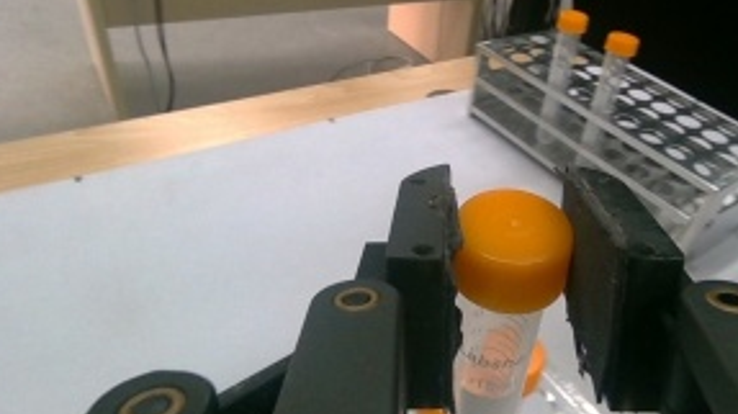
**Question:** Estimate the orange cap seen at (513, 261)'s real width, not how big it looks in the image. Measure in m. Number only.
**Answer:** 0.018

